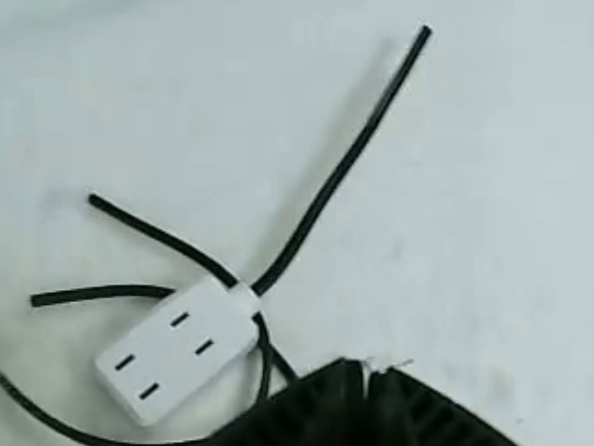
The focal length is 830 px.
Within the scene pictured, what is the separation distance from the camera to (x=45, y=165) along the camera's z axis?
12.50 inches

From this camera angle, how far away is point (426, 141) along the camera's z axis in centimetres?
33.7

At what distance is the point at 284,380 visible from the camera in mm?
288

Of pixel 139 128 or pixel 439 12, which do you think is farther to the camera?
pixel 439 12

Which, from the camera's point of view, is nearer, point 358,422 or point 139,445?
point 358,422

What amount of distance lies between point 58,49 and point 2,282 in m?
0.096

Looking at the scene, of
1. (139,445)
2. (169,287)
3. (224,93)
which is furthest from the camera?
(224,93)

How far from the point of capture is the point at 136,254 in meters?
0.305

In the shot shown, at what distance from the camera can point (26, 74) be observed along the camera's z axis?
1.093ft

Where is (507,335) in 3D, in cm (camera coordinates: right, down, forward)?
(7.8, 4.2, 30.2)

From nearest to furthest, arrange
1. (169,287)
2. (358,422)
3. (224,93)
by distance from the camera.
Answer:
(358,422) → (169,287) → (224,93)

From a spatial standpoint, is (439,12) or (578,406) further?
(439,12)

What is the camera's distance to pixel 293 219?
1.038 feet

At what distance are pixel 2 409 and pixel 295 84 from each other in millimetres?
161

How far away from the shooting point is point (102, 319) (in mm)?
294

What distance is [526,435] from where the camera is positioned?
0.286 m

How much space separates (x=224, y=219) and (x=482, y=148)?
10.8 cm

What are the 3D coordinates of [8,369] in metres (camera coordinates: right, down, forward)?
(-0.093, 0.048, 0.285)

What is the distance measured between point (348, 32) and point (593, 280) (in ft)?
0.473

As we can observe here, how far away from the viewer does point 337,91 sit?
34.3 cm

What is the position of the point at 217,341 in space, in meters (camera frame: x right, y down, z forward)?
(-0.025, 0.038, 0.272)

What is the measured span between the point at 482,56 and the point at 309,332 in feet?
0.482

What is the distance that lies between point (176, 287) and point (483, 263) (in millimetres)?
114
